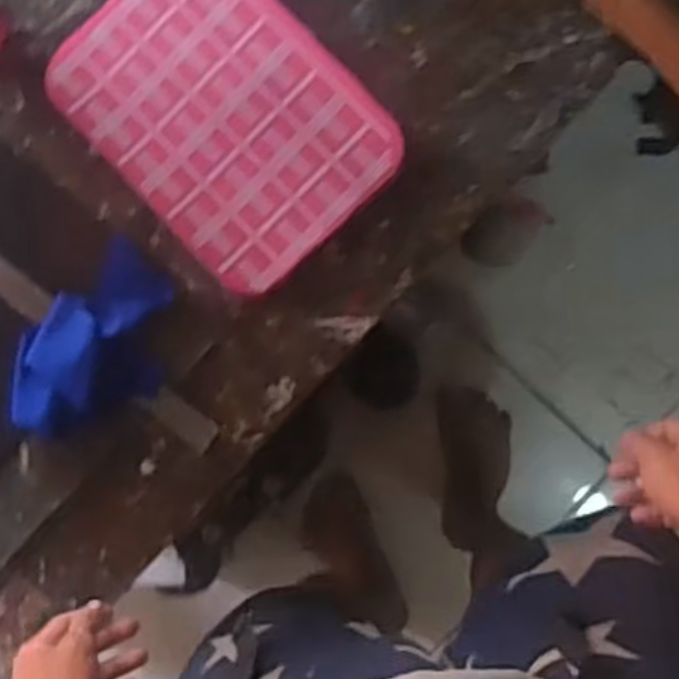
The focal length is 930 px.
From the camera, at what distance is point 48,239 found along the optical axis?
0.813 m

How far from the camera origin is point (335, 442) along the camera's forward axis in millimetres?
1428

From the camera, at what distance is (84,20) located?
782 millimetres

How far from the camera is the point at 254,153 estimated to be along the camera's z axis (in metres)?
0.775

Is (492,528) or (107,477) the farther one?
(492,528)

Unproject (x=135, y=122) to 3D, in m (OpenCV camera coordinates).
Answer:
(-0.176, -0.188, 0.784)

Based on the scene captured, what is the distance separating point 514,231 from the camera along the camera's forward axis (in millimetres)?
1216

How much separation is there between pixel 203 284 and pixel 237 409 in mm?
113

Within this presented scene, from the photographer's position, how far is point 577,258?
1.461 m

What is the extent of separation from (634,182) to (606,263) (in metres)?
0.130

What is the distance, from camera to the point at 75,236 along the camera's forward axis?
2.656 ft

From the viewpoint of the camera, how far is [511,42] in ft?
2.544

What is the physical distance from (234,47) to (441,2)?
0.599 feet

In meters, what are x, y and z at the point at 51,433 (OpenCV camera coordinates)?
(-0.246, 0.080, 0.789)

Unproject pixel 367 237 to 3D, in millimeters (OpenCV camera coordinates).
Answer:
(24, -87, 785)

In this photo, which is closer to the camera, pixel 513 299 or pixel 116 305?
pixel 116 305

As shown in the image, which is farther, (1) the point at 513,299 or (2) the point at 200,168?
(1) the point at 513,299

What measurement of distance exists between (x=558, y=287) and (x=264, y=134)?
808mm

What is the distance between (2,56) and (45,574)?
18.25 inches

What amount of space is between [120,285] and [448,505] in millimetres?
806

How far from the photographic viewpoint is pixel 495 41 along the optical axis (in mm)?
779
